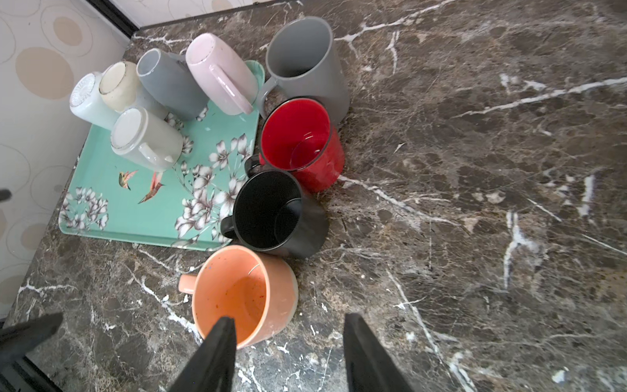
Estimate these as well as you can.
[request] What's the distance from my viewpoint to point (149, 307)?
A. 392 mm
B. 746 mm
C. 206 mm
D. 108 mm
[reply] A.
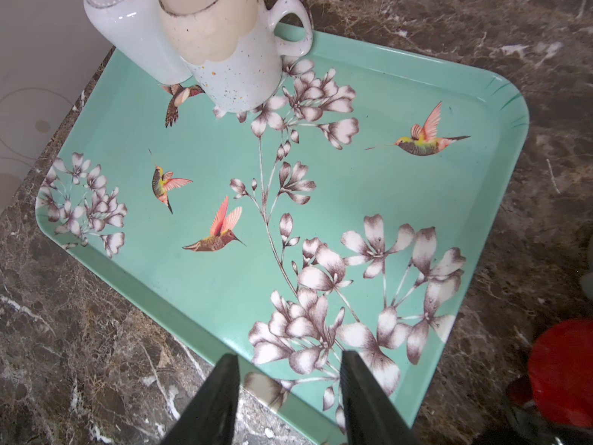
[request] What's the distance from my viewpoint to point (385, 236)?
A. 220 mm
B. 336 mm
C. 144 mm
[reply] A.
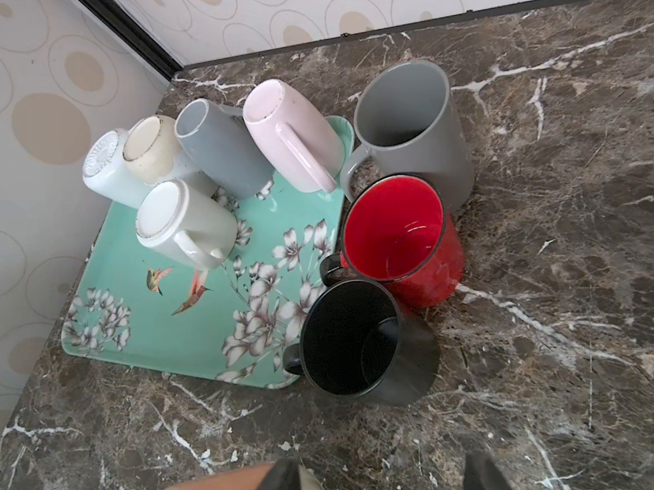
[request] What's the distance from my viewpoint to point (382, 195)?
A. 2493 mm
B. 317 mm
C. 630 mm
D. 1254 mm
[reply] B.
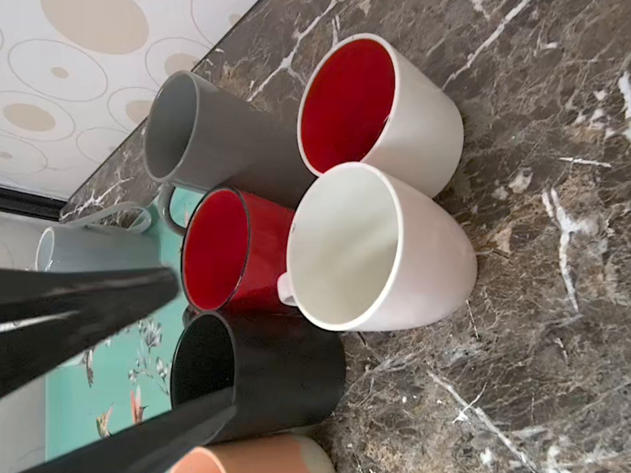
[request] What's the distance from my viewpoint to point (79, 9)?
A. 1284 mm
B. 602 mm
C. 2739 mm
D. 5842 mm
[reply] B.
